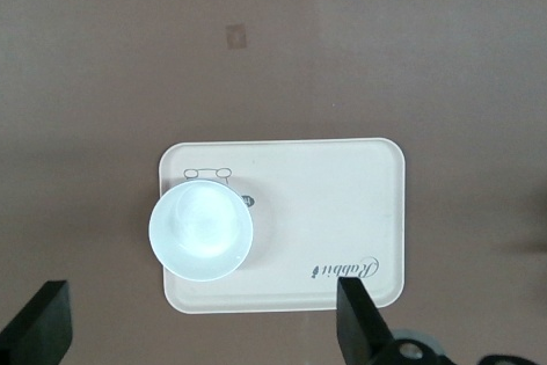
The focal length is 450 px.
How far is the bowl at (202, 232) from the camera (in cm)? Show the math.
Real size ~ 12.0 cm
Edges: (148, 231), (253, 231)
Apparent size = 253 - 148 = 105 px
Distance = focal length * real size / apparent size = 450 * 12.0 / 105 = 51.4 cm
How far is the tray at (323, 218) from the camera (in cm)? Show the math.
Real size ~ 21.8 cm
Edges: (280, 141), (285, 309)
Apparent size = sqrt((285 - 280)**2 + (309 - 141)**2) = 168 px
Distance = focal length * real size / apparent size = 450 * 21.8 / 168 = 58.4 cm
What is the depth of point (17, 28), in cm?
55.3
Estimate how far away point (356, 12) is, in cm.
55.3
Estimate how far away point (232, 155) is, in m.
0.56
